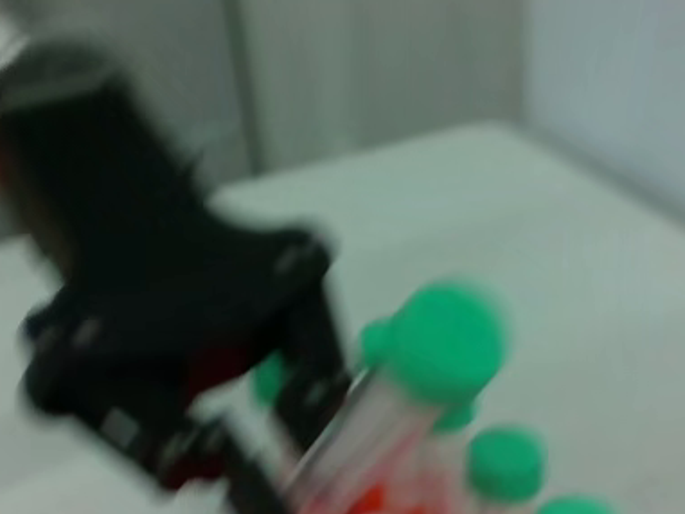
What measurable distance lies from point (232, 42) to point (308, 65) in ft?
0.783

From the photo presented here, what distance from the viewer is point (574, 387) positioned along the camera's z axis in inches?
21.51

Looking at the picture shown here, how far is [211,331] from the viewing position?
0.288 metres

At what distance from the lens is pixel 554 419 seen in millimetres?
524

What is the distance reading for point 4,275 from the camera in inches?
28.67

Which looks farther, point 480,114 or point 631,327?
point 480,114

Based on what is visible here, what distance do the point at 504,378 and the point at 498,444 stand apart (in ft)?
0.874

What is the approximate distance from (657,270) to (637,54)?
0.469ft

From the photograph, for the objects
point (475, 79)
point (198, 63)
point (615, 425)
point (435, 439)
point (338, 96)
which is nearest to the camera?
point (435, 439)

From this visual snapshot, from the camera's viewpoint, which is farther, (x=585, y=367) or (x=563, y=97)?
(x=563, y=97)

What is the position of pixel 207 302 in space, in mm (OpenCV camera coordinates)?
(-36, 12, 291)

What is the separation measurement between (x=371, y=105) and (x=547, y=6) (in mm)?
519

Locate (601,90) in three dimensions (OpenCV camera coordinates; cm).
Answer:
(17.2, -11.0, 73.9)

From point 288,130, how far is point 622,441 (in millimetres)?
1121

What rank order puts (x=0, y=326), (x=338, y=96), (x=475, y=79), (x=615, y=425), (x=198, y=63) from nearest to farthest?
(x=615, y=425)
(x=0, y=326)
(x=475, y=79)
(x=338, y=96)
(x=198, y=63)

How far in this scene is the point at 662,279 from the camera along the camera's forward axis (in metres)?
0.630

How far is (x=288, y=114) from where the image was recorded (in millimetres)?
1553

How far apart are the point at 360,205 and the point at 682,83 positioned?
22.9cm

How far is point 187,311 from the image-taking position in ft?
0.946

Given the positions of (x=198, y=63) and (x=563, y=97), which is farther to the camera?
(x=198, y=63)

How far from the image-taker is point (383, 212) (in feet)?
2.494

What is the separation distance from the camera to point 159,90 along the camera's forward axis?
64.50 inches

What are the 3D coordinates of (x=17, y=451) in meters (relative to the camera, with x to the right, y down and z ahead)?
(-0.165, 0.099, 0.546)
